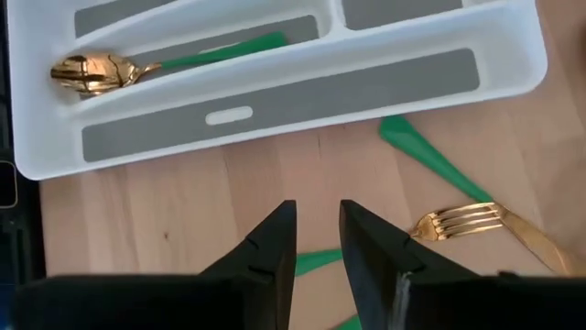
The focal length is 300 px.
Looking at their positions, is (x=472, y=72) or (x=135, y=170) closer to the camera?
(x=472, y=72)

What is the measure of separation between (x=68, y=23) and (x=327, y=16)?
0.251 metres

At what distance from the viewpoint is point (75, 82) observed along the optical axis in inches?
10.30

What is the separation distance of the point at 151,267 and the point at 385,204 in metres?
0.209

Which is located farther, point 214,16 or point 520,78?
point 214,16

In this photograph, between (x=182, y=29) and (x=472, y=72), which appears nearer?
(x=472, y=72)

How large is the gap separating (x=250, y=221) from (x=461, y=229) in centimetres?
16.9

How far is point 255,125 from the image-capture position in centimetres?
25.8

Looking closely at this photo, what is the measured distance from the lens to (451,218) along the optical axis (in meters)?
0.233

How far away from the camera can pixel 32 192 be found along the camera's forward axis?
277 mm

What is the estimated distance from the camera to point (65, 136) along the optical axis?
26.6 cm

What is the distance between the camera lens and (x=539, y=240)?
223 millimetres

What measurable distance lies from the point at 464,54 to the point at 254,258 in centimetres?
25.7

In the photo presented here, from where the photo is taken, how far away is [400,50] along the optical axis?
0.805 feet

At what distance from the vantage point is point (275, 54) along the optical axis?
25.2 cm

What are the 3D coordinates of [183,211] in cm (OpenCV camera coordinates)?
(-9.6, 4.0, 26.1)

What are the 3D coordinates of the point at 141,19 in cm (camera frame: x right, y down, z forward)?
(-13.5, -13.0, 26.3)
